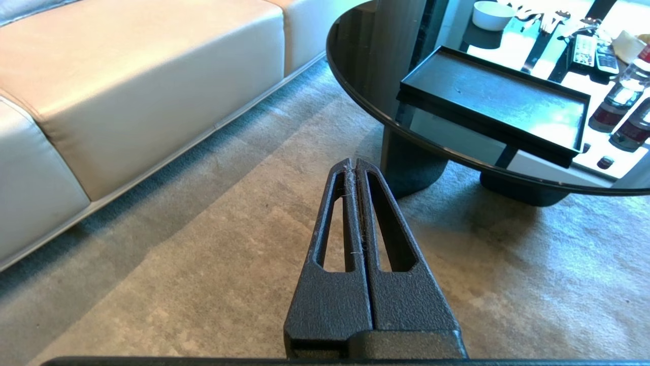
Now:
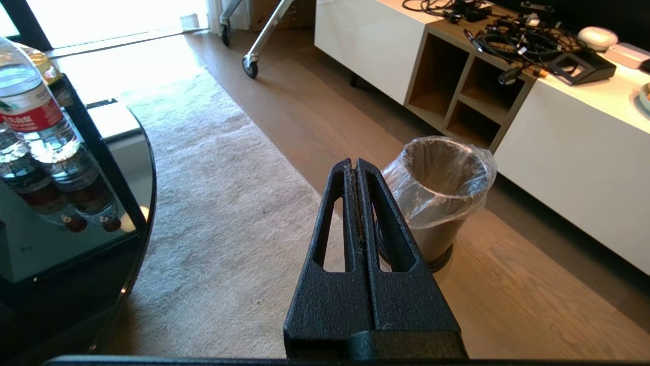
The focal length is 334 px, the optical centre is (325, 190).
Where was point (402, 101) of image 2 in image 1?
hidden
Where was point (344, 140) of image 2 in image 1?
hidden
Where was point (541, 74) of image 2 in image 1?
out of view
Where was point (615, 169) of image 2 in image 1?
out of view
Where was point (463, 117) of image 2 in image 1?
hidden
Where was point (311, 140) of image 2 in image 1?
hidden
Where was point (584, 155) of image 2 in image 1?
out of view
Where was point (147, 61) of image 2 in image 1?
hidden
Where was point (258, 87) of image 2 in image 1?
hidden
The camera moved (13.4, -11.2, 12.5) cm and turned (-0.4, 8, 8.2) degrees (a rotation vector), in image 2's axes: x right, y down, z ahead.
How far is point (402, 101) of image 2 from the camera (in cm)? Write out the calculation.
Same point in image 1: hidden, so can't triangulate
Estimated depth ≈ 128.3 cm
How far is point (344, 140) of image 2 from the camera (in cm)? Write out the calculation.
Same point in image 1: hidden, so can't triangulate
Estimated depth ≈ 129.2 cm
